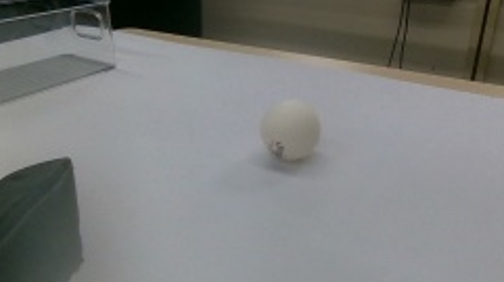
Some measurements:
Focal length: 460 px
How broad is the white ball in millimetres? A rough figure will do. Answer: 36
